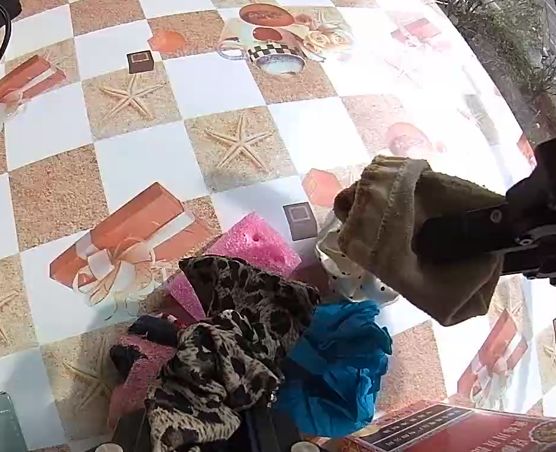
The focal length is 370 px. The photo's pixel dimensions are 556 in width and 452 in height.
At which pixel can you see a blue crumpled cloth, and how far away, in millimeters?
(339,367), 186 millimeters

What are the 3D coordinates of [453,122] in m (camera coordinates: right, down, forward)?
(0.181, -0.110, 0.334)

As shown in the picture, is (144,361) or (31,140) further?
(31,140)

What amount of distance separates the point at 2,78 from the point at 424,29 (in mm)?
451

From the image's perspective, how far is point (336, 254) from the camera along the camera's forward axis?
0.735 feet

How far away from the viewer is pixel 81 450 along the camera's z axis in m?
0.165

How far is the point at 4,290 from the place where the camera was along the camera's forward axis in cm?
18.2

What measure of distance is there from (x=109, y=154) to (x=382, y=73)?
0.846 ft

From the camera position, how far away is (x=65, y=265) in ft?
0.654

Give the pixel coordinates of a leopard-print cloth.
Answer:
(226, 361)

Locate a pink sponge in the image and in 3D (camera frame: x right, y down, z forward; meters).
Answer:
(259, 244), at (-0.011, 0.011, 0.216)

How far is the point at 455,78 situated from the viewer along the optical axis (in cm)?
36.2

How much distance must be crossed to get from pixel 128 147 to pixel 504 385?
1.192 ft

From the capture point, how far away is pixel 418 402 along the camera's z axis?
9.07 inches

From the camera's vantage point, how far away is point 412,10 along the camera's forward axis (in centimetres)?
38.8

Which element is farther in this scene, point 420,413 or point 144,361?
point 420,413

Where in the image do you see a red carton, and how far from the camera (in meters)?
(499, 450), 0.118 meters

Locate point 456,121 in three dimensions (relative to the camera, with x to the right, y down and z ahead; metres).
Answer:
(0.187, -0.113, 0.337)

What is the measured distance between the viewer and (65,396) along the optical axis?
0.569ft

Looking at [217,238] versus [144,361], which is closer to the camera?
[144,361]

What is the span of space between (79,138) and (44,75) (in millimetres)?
81
